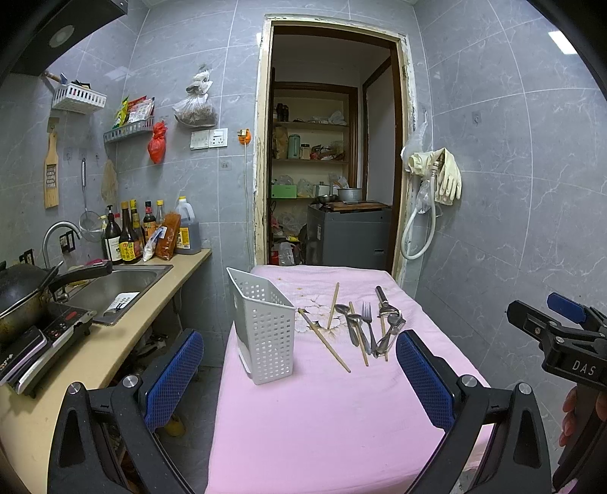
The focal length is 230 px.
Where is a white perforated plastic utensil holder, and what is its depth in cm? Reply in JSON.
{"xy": [264, 316], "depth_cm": 30.5}
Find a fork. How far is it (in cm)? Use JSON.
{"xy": [367, 316], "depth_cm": 55.3}
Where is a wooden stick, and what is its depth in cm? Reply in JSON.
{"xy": [313, 326], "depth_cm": 50.8}
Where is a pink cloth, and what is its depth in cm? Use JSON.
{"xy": [319, 429], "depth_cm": 26.6}
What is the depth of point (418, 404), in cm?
29.1
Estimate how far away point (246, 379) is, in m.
0.356
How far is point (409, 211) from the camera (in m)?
1.057
